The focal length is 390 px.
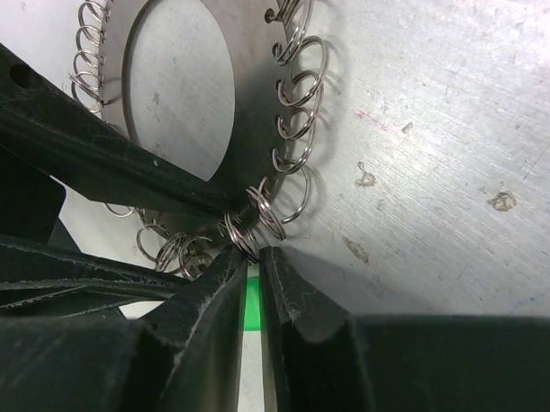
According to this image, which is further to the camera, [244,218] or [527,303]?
[244,218]

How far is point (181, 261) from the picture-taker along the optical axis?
0.19 meters

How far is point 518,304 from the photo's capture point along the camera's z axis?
0.10 metres

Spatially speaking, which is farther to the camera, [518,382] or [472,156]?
[472,156]

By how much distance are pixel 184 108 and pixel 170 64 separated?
0.070ft

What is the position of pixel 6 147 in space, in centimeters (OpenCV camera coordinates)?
(-9.8, -2.2, 13.8)

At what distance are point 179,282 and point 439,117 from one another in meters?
0.10

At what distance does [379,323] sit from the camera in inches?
1.37

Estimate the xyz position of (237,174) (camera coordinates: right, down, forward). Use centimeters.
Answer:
(-1.5, -1.2, 15.4)

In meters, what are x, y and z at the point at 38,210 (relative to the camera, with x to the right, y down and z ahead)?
(-0.098, 0.002, 0.157)

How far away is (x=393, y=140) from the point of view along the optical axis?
112mm

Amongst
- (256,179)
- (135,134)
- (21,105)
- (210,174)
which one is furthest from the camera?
(135,134)

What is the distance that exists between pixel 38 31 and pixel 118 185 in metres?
0.20

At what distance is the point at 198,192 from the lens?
145 millimetres

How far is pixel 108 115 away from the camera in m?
0.22

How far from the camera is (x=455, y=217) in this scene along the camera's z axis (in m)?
0.10

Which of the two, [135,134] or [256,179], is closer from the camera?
[256,179]

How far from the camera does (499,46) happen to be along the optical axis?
0.09 meters

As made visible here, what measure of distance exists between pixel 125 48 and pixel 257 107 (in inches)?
3.84

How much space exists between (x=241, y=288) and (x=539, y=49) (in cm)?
10.0

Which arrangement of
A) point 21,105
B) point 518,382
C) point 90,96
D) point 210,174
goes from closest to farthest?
point 518,382, point 21,105, point 210,174, point 90,96

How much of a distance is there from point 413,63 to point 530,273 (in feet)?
0.20

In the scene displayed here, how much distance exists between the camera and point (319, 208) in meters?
0.13
